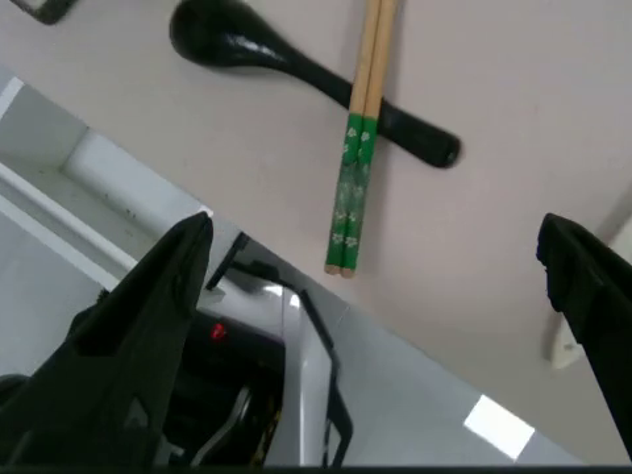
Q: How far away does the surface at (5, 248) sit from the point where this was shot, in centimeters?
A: 116.3 cm
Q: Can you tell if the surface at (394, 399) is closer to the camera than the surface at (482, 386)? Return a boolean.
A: false
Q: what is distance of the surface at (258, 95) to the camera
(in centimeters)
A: 23.1 cm
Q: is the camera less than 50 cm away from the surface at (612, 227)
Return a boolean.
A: true
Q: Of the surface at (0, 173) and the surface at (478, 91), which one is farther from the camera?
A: the surface at (0, 173)
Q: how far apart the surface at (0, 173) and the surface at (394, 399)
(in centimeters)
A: 83.4 cm
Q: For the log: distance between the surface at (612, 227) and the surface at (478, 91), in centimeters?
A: 9.8 cm
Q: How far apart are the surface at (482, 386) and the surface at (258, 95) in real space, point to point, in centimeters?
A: 19.2 cm
